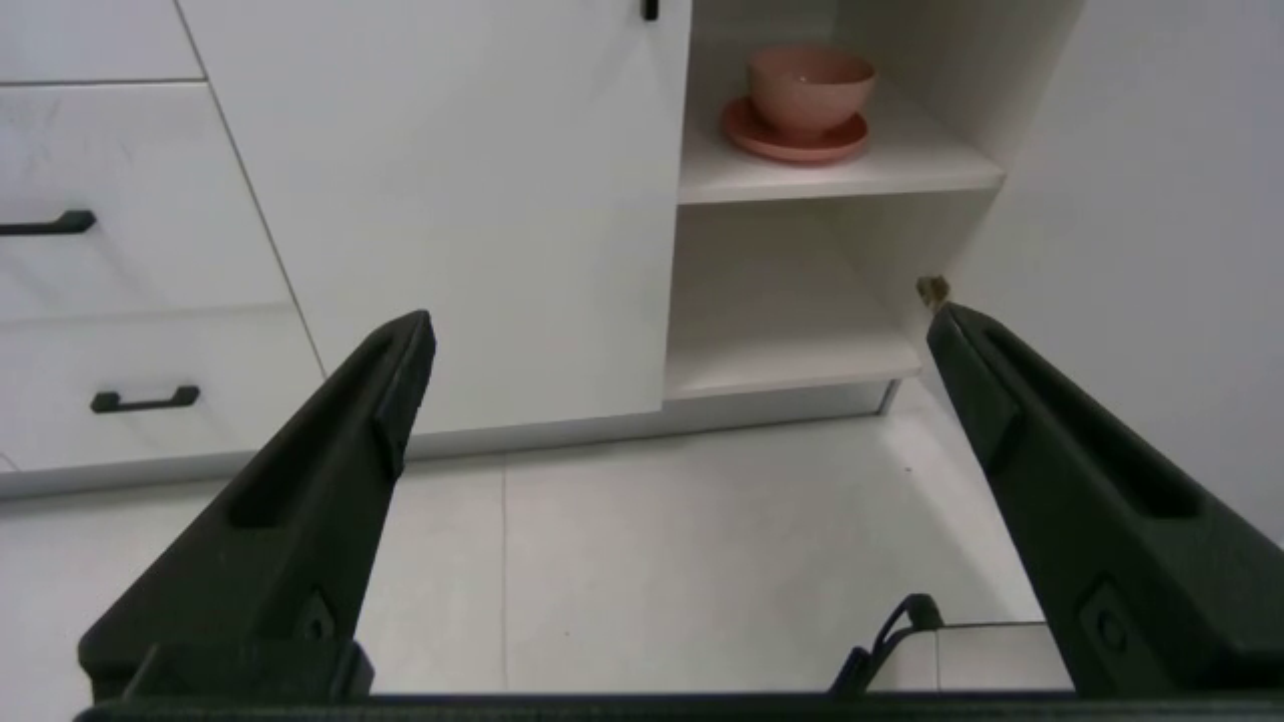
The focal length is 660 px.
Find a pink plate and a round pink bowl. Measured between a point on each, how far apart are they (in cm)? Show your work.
Pink plate: at (751, 133), depth ≈ 73.8 cm
Round pink bowl: at (813, 103), depth ≈ 71.2 cm
Gap in the image plane ≈ 6.7 cm
Depth gap = 73.8 - 71.2 = 2.6 cm
Straight-line distance = sqrt(gap in the image plane^2 + depth gap^2) = sqrt(6.7^2 + 2.6^2) = 7.2 cm
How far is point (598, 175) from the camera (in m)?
0.632
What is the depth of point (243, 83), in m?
0.528
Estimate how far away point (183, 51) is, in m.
0.508
